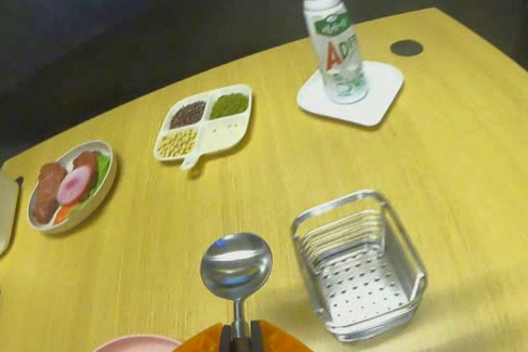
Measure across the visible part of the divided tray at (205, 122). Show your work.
Real size: about 17.4 cm
Edges: (153, 150), (253, 100)
Size in pixels = sqrt((253 - 153)^2 + (150 - 100)^2) = 112 px
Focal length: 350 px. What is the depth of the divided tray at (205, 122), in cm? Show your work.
Depth = focal length * real size / size in pixels = 350 * 17.4 / 112 = 54.4 cm
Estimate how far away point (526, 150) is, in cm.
28.6
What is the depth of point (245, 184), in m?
0.423
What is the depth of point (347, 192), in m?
0.353
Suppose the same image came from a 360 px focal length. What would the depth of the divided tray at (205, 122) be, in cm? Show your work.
Depth = focal length * real size / size in pixels = 360 * 17.4 / 112 = 55.9 cm
